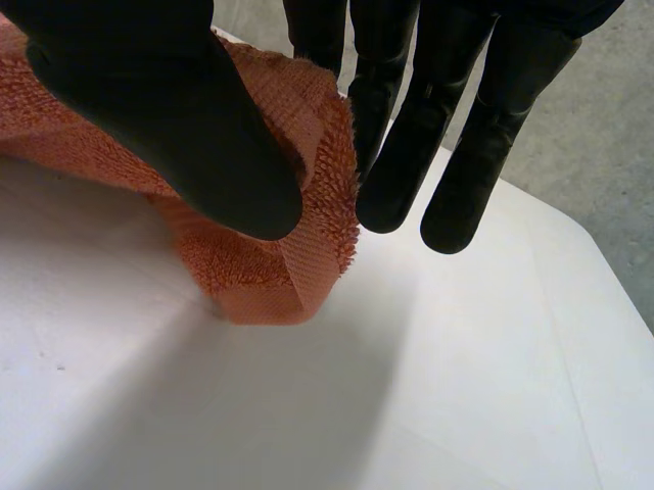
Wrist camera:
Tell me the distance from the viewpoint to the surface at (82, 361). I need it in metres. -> Around 0.141 metres
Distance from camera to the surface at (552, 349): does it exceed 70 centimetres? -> No
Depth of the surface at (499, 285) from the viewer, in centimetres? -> Around 32.2 centimetres
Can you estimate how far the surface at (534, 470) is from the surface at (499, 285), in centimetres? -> Around 15.6 centimetres
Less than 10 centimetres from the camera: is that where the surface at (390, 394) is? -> No
